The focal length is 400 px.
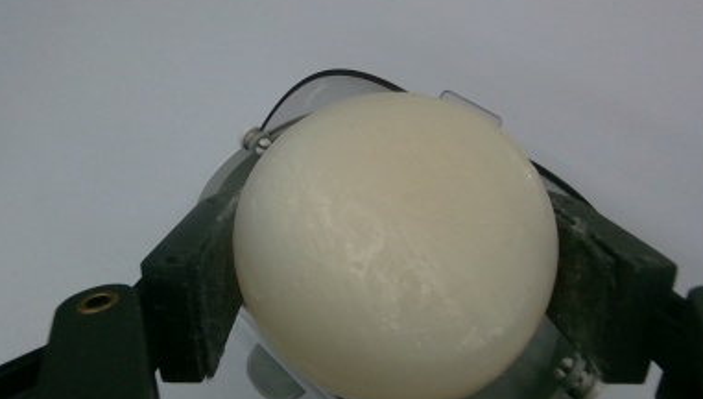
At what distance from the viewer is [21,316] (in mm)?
184

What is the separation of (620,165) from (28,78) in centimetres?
34.7

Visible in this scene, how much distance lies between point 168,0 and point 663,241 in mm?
316

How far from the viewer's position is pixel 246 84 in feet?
0.744

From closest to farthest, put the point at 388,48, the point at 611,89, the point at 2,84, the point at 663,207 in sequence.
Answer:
the point at 663,207 < the point at 611,89 < the point at 388,48 < the point at 2,84

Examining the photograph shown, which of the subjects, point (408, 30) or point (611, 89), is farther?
point (408, 30)

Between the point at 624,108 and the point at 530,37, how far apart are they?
0.195ft

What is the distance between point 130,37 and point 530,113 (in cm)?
25.2

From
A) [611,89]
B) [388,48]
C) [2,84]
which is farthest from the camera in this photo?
[2,84]

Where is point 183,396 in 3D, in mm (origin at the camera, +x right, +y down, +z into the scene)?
(-65, 76, 157)

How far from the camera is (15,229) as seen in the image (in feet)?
0.678

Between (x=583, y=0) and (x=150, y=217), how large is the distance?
0.254 meters

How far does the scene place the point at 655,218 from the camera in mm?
158

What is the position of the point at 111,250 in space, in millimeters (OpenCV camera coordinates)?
(-115, 24, 192)

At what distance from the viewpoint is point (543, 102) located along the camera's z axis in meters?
0.190

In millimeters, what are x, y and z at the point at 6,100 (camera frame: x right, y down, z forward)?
(-221, -63, 256)

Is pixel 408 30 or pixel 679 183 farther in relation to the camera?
pixel 408 30

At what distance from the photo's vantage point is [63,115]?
9.47 inches

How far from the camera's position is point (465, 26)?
219mm

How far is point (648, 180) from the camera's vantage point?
0.165 meters

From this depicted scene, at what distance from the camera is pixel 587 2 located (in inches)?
8.37

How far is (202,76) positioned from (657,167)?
23.5 centimetres

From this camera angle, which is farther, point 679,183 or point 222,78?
point 222,78
